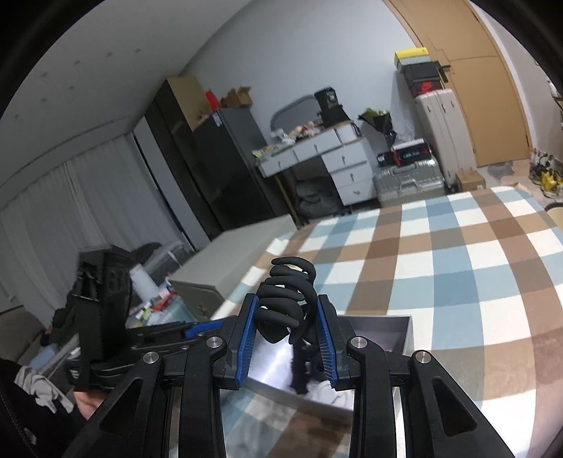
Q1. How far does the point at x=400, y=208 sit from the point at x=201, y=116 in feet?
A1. ~8.2 ft

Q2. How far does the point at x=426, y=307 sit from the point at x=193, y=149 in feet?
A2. ~8.6 ft

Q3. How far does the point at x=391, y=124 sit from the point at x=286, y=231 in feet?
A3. ~4.9 ft

